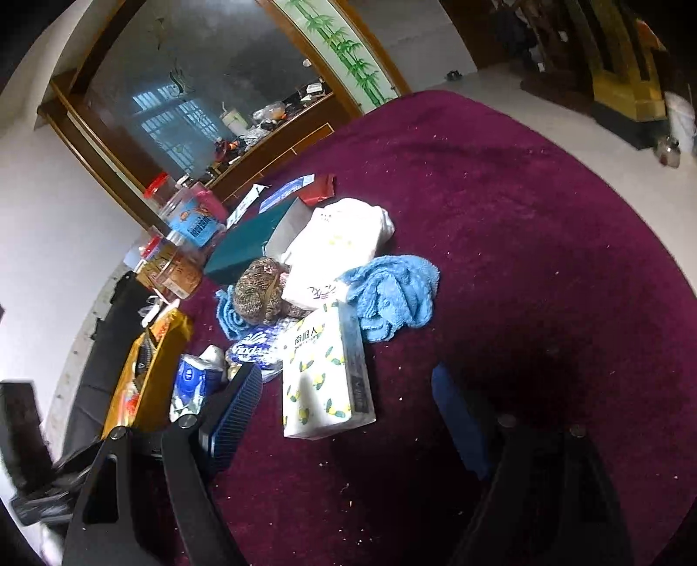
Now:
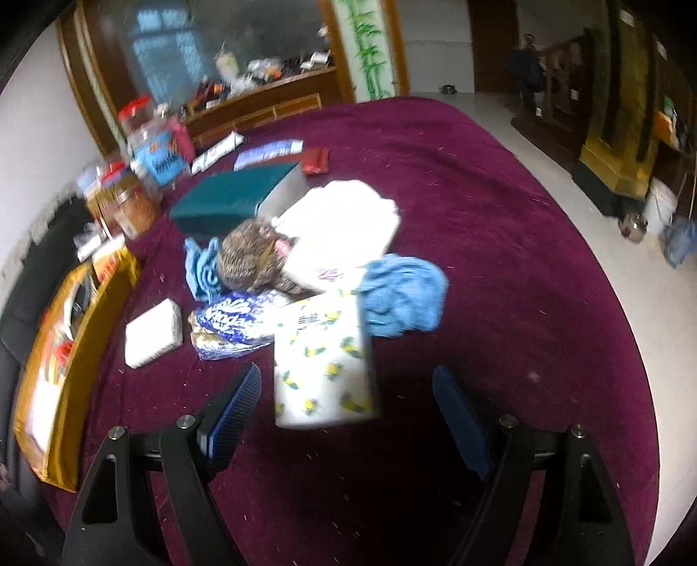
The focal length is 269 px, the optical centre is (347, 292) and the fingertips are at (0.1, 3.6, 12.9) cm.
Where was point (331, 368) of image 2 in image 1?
[317, 378]
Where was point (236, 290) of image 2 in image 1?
[257, 325]
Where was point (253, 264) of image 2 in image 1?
[259, 299]
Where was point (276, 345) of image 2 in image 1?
[283, 365]
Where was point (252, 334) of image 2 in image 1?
[269, 360]
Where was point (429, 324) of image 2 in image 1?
[422, 318]
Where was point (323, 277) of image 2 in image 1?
[317, 296]
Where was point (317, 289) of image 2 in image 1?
[312, 308]
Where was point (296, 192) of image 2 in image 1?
[302, 224]
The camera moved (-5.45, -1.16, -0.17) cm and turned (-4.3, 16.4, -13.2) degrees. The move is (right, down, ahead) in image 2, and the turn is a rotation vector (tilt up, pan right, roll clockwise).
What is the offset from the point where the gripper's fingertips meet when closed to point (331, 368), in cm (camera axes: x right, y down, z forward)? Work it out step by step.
In image 1: (317, 378)
Lens distortion: small
Corrected for the turn = (317, 378) rotated by (4.3, -16.4, 13.2) degrees = (218, 344)
Parallax in x = 218 - 331 = -113 px
Pixels from centre = 218 - 347 = -129 px
Depth = (focal length * move right - pixels from centre * move ahead) / parallax = (269 * (-5.45) - (-129) * (-0.17)) / (-113) = (-1466.05 - 21.93) / (-113) = -1487.98 / (-113) = 13.2 cm
Right of the camera = (x - centre x) * depth / focal length = (331 - 347) * 13.2 / 269 = -0.8 cm
Down from the camera = (y - centre y) * depth / focal length = (368 - 292) * 13.2 / 269 = 3.7 cm
From the fingertips = (right, down, depth) - fingertips = (-0.8, 3.7, 13.2) - (0.1, 3.6, 12.9) = (-0.9, 0.1, 0.3) cm
Would the fingertips close on that exact spot? yes
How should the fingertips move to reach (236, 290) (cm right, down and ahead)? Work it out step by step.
In image 1: (257, 325)
Lens distortion: small
Corrected for the turn = (257, 325) rotated by (4.3, -16.4, 13.2) degrees = (157, 274)
Parallax in x = 157 - 236 = -79 px
Pixels from centre = 157 - 347 = -190 px
Depth = (focal length * move right - pixels from centre * move ahead) / parallax = (269 * (-5.45) - (-190) * (-0.17)) / (-79) = (-1466.05 - 32.3) / (-79) = -1498.35 / (-79) = 19.0 cm
Right of the camera ≈ -8.4 cm
Down from the camera ≈ -0.2 cm
From the fingertips = (right, down, depth) - fingertips = (-8.4, -0.2, 19.0) - (0.1, 3.6, 12.9) = (-8.5, -3.8, 6.1) cm
Would the fingertips close on that exact spot? no
